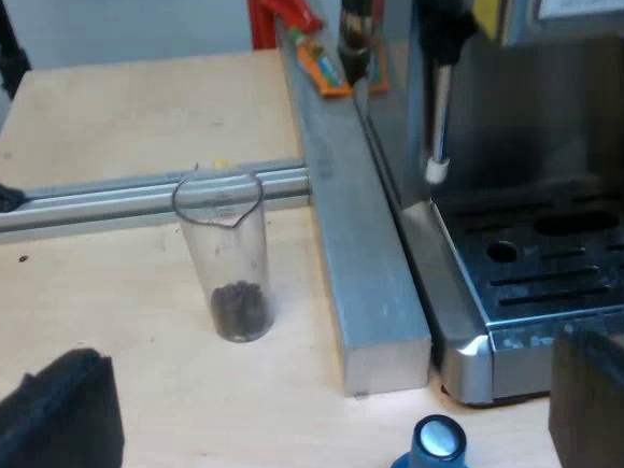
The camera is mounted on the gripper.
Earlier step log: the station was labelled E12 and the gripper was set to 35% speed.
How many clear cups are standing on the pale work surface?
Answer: Just one.
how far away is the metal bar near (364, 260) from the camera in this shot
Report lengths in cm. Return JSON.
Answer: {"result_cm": 41.3}
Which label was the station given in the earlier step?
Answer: The station was labelled E12.
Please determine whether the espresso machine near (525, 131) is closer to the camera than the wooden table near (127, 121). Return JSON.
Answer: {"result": true}
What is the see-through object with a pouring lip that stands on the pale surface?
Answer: It is a clear cup or beaker with some dark contents at the bottom.
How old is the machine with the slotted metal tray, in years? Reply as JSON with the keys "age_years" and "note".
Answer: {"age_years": null, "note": "The machine's age can't be told from the photo."}
